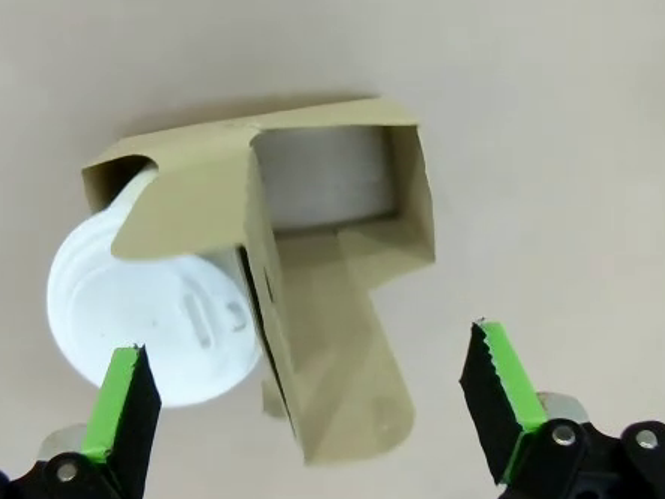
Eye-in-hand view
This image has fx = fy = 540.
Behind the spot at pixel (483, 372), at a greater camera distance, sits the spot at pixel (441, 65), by 226 mm.
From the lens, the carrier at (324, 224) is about 377 mm away.
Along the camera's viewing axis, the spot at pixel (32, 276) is 362 mm out.
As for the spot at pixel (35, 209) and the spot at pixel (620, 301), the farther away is the spot at pixel (620, 301).
